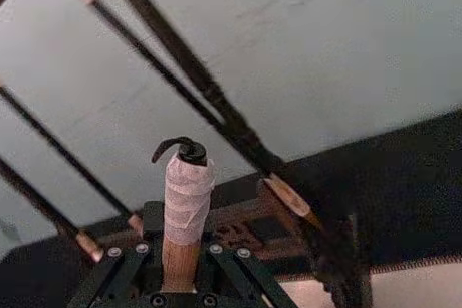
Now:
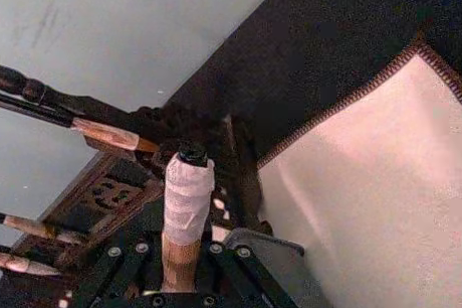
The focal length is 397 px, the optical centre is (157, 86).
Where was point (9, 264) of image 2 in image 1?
[94, 253]
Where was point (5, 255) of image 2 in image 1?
[94, 243]
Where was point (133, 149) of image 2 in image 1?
[301, 216]
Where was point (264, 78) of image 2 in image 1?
[393, 196]
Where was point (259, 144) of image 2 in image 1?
[374, 251]
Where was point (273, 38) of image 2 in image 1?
[411, 166]
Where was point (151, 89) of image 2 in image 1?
hidden
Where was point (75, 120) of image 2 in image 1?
[272, 174]
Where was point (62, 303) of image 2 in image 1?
hidden
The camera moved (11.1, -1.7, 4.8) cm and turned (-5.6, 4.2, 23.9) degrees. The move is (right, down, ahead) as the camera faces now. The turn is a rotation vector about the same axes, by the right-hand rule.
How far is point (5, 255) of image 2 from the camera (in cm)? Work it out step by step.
Match in image 1: (94, 243)
Lens distortion: small
Corrected for the turn = (94, 243) rotated by (5.6, -4.2, -23.9) degrees = (127, 219)
Disparity in x = 127 − 5 = 122 px
Pixels from centre = 127 − 157 = -30 px
Depth = (focal length × move right − pixels from centre × move ahead) / disparity = (397 × 11.1 − (-30) × 4.8) / 122 = (4406.7 − (-144)) / 122 = 4550.7 / 122 = 37.3 cm
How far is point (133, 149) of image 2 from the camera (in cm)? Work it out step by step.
Match in image 1: (301, 216)
Lens distortion: small
Corrected for the turn = (301, 216) rotated by (5.6, -4.2, -23.9) degrees = (298, 113)
Disparity in x = 298 − 133 = 165 px
Pixels from centre = 298 − 157 = 141 px
Depth = (focal length × move right − pixels from centre × move ahead) / disparity = (397 × 11.1 − 141 × 4.8) / 165 = (4406.7 − 676.8) / 165 = 3729.9 / 165 = 22.6 cm
